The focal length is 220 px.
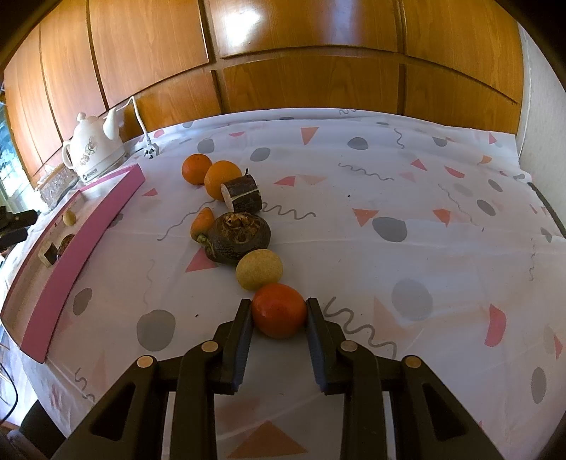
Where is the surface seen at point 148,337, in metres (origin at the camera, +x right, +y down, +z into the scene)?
(-0.083, 0.058, 0.113)

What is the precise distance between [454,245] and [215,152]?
327 millimetres

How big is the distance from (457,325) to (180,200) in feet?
0.90

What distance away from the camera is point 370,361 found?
66mm

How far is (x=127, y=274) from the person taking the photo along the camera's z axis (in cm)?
15.3

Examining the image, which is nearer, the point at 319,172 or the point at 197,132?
the point at 319,172

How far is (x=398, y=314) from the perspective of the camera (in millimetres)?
110

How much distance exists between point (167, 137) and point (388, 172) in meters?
0.47

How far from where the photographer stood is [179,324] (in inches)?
4.75

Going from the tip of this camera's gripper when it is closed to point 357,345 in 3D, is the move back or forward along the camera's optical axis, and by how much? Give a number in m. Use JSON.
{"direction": "back", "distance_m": 0.053}

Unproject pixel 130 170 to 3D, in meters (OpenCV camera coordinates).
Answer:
(-0.208, -0.108, 0.243)

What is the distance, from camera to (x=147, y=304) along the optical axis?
132 mm

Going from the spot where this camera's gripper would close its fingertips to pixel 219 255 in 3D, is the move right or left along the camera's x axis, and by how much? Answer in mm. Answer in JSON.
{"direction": "left", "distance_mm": 41}

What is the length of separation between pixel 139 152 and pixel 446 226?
614 mm

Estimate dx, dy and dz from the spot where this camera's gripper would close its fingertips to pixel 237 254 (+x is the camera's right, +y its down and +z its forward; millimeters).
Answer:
(-27, -32, 11)

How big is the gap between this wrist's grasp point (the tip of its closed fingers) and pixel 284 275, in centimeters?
2.2

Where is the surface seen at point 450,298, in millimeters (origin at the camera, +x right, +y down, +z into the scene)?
(114, 34, 108)

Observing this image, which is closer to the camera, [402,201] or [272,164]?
[402,201]

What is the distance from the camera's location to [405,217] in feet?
0.55

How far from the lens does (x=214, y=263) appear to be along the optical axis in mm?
155

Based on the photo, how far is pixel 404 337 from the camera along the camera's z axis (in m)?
0.10

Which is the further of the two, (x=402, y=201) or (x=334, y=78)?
(x=334, y=78)

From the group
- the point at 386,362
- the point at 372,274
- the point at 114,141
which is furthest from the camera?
the point at 114,141

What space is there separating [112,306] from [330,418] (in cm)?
16.8

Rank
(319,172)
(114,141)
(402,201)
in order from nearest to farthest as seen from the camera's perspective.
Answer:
1. (402,201)
2. (319,172)
3. (114,141)

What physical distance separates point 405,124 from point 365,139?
0.524ft

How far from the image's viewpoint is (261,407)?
0.275 ft
